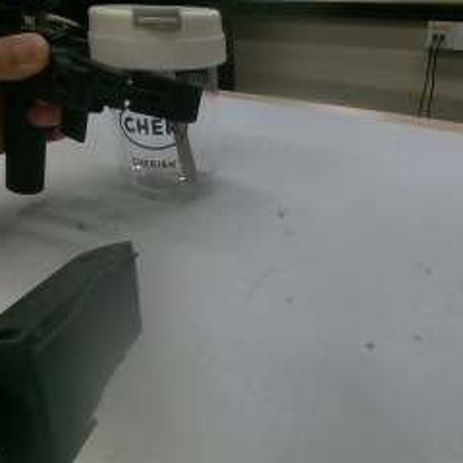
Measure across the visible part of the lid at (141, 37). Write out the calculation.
Actual span ≈ 7.8 cm
Endpoints: (89, 37), (222, 37)
Span in the image = 222 - 89 = 133 px
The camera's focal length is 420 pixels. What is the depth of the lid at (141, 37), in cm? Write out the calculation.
Depth = focal length × actual span / span in the image = 420 × 7.8 / 133 = 24.6 cm
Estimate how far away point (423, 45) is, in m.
1.363
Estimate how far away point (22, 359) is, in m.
0.057
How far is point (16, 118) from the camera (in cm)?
26.2
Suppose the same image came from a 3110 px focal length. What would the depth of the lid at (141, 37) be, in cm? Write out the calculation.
Depth = focal length × actual span / span in the image = 3110 × 7.8 / 133 = 182.4 cm
